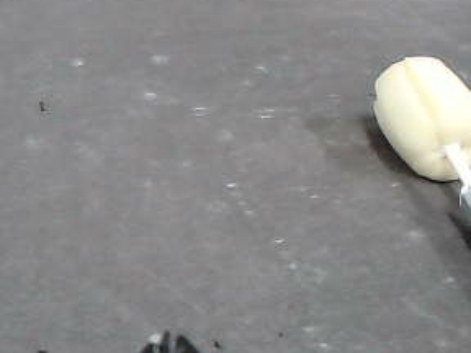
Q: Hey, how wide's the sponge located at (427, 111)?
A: 50 millimeters
